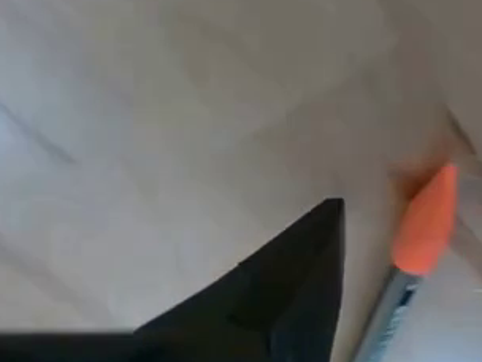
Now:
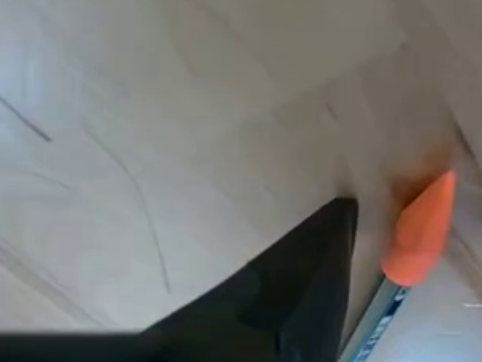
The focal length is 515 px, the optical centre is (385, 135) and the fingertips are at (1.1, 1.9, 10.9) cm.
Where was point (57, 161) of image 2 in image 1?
[74, 177]
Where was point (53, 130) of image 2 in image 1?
[68, 149]
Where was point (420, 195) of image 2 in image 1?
[424, 187]
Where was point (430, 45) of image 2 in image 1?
[422, 47]
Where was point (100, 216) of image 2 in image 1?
[115, 226]
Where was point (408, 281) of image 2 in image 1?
[418, 271]
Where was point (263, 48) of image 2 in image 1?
[268, 61]
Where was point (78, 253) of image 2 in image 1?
[94, 261]
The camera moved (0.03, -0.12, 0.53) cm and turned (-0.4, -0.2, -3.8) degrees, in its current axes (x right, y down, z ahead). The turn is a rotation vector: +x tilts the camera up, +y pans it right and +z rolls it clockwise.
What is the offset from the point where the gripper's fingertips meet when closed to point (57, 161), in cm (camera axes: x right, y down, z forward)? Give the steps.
Same point in image 1: (74, 177)
Lens distortion: small
Without the rotation = (74, 177) rotated by (0.4, 0.2, 3.8) degrees = (75, 153)
Disparity in x = 75 - 57 = 18 px
Pixels from centre = 75 - 385 = -310 px
Depth = (focal length · move right - pixels from centre · move ahead) / disparity = (515 · 0.03 - (-310) · 0.53) / 18 = (15.45 - (-164.3)) / 18 = 179.75 / 18 = 10.0 cm
Right of the camera = (x - centre x) · depth / focal length = (57 - 385) · 10.0 / 515 = -6.4 cm
Down from the camera = (y - centre y) · depth / focal length = (161 - 135) · 10.0 / 515 = 0.5 cm
Offset = (right, down, depth) - fingertips = (-6.4, 0.5, 10.0) - (1.1, 1.9, 10.9) = (-7.5, -1.4, -0.9) cm
Is that point where the fingertips would close? no
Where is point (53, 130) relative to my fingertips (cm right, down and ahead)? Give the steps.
Same point in image 1: (68, 149)
Lens distortion: small
Without the rotation = (68, 149) rotated by (0.4, 0.2, 3.8) degrees = (70, 124)
Disparity in x = 70 - 53 = 17 px
Pixels from centre = 70 - 385 = -315 px
Depth = (focal length · move right - pixels from centre · move ahead) / disparity = (515 · 0.03 - (-315) · 0.53) / 17 = (15.45 - (-166.95)) / 17 = 182.4 / 17 = 10.7 cm
Right of the camera = (x - centre x) · depth / focal length = (53 - 385) · 10.7 / 515 = -6.9 cm
Down from the camera = (y - centre y) · depth / focal length = (130 - 135) · 10.7 / 515 = -0.1 cm
Offset = (right, down, depth) - fingertips = (-6.9, -0.1, 10.7) - (1.1, 1.9, 10.9) = (-8.0, -2.0, -0.2) cm
Is that point where the fingertips would close? no
